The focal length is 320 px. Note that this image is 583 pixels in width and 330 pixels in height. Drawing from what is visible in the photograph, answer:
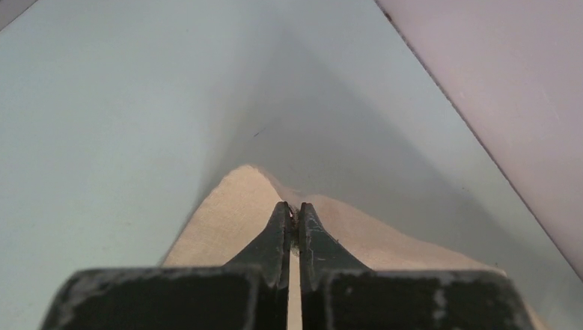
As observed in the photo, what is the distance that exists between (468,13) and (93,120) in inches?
11.91

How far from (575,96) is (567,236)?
0.830ft

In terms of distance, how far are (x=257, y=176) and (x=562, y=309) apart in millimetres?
497

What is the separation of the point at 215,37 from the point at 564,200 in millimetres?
420

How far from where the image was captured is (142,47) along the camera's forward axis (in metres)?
0.234

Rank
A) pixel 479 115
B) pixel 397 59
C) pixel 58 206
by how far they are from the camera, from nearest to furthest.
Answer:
1. pixel 58 206
2. pixel 397 59
3. pixel 479 115

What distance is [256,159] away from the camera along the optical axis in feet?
0.880

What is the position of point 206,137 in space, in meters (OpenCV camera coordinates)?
(-0.066, -0.022, 0.253)

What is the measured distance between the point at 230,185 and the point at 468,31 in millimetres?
245

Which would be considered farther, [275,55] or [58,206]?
[275,55]

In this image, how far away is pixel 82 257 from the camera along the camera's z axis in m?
0.226

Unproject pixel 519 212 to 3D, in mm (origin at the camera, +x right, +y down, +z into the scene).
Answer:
(291, 61, 396)

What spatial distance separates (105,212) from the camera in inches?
9.06

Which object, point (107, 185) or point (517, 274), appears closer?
point (107, 185)

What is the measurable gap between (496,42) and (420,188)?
0.150 m

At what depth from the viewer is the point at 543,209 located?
39.8 centimetres

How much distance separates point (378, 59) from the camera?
30.7cm

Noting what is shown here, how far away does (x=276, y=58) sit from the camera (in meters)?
0.270

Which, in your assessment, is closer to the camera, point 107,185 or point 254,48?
point 107,185

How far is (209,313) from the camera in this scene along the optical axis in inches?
1.23

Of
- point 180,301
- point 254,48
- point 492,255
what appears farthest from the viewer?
point 492,255

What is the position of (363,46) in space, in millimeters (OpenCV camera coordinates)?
(67, -111, 300)

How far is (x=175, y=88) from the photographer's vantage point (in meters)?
0.243
